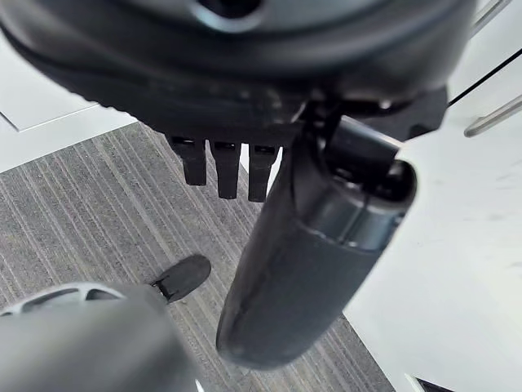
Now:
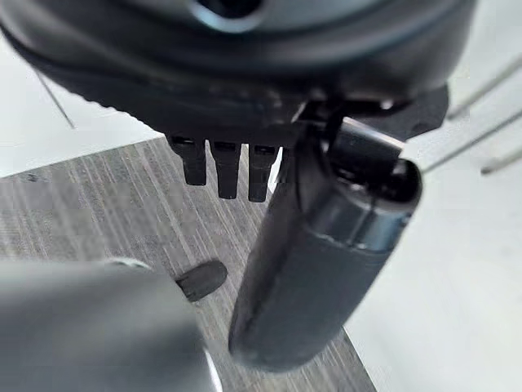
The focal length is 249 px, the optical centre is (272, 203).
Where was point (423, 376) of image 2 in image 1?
[417, 344]
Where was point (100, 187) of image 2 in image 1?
[60, 191]
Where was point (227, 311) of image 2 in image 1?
[216, 304]
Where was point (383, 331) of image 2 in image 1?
[374, 304]
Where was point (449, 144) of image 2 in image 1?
hidden
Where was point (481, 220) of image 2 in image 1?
[462, 182]
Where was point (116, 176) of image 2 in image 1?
[76, 178]
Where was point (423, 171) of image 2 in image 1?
hidden
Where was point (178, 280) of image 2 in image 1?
[157, 281]
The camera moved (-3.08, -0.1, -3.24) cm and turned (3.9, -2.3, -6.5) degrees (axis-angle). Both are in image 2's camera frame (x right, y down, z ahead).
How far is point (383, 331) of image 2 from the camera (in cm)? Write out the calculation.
In image 1: (374, 304)
Lens distortion: small
Corrected for the turn = (374, 304) rotated by (-3.9, 2.3, 6.5) degrees = (376, 338)
Disparity in x = 376 - 383 = -7 px, too small to triangulate
Estimated depth ~ 54.6 cm
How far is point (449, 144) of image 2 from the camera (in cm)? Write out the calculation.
In image 1: hidden, so can't triangulate
Estimated depth ~ 26.9 cm
